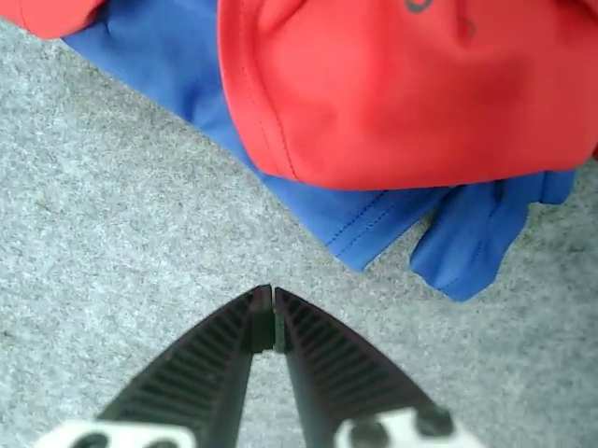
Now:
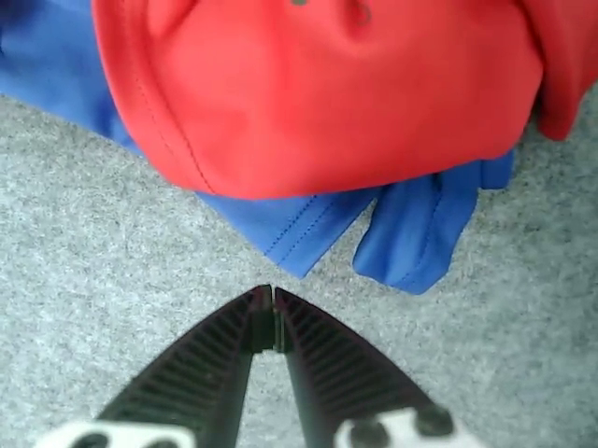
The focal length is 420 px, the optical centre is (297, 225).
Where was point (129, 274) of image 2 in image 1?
[184, 255]
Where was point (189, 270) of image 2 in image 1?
[242, 256]
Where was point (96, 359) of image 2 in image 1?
[140, 334]
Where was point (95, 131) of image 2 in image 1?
[178, 114]
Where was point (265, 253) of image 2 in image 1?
[326, 244]
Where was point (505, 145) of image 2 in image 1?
[576, 159]
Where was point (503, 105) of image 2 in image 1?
[581, 122]
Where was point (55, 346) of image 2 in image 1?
[102, 318]
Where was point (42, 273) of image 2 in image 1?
[101, 245]
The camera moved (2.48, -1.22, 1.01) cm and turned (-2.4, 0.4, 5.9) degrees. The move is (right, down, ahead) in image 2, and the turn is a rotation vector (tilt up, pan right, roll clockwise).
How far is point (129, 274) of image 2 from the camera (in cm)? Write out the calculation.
Same point in image 1: (184, 255)
Lens distortion: small
With the camera's turn undone = (184, 255) rotated by (2.4, -0.4, -5.9) degrees = (184, 249)
Parallax in x = 184 - 129 = 55 px
Pixels from centre = 184 - 297 = -113 px
Depth = (focal length * move right - pixels from centre * move ahead) / parallax = (420 * 2.48 - (-113) * 1.01) / 55 = (1041.6 - (-114.13)) / 55 = 1155.73 / 55 = 21.0 cm
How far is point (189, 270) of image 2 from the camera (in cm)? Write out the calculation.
Same point in image 1: (242, 256)
Lens distortion: small
With the camera's turn undone = (242, 256) rotated by (2.4, -0.4, -5.9) degrees = (242, 244)
Parallax in x = 242 - 189 = 53 px
Pixels from centre = 242 - 297 = -55 px
Depth = (focal length * move right - pixels from centre * move ahead) / parallax = (420 * 2.48 - (-55) * 1.01) / 53 = (1041.6 - (-55.55)) / 53 = 1097.15 / 53 = 20.7 cm
